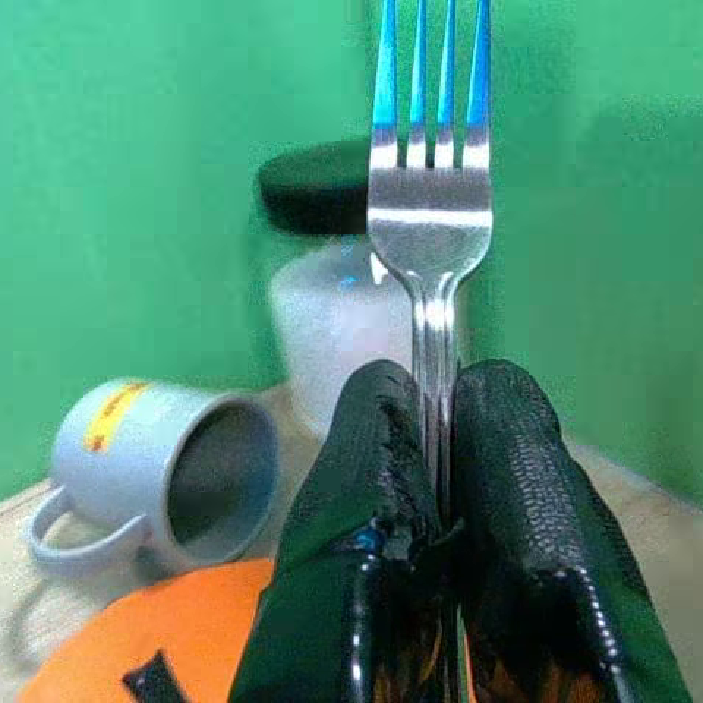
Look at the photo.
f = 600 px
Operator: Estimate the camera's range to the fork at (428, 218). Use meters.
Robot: 0.109
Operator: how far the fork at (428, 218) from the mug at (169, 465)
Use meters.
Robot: 0.198
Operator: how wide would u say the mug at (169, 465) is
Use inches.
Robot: 4.2
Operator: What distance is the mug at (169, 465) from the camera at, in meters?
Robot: 0.260
